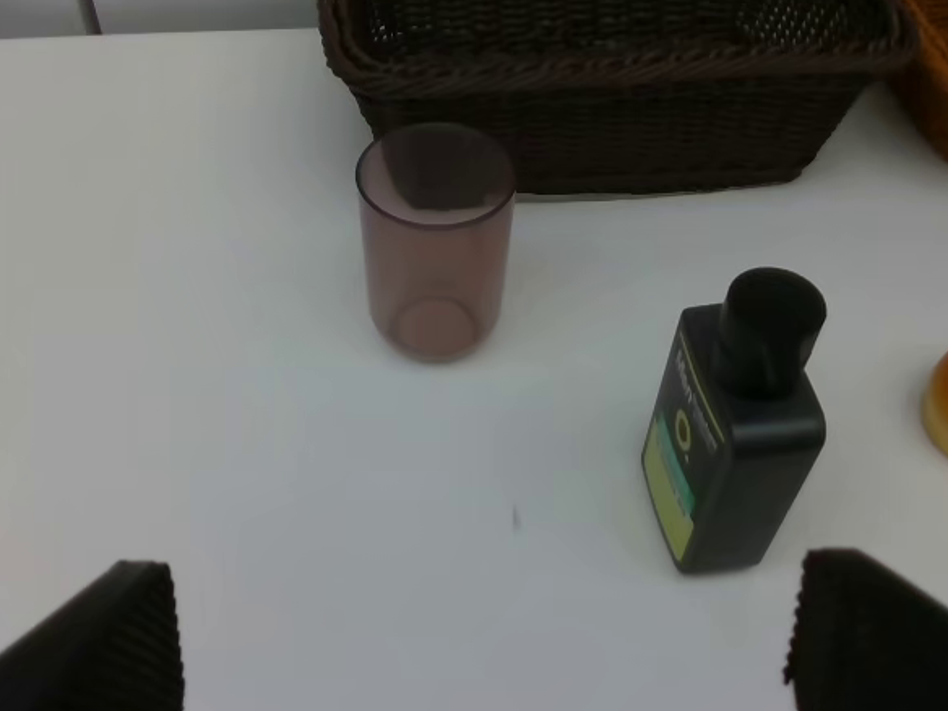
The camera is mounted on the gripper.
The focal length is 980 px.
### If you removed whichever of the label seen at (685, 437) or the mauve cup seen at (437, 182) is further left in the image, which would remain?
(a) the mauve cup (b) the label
b

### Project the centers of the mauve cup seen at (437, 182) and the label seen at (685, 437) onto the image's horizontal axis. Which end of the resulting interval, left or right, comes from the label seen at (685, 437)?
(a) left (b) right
b

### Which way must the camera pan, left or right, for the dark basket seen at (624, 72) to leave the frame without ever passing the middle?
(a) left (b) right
a

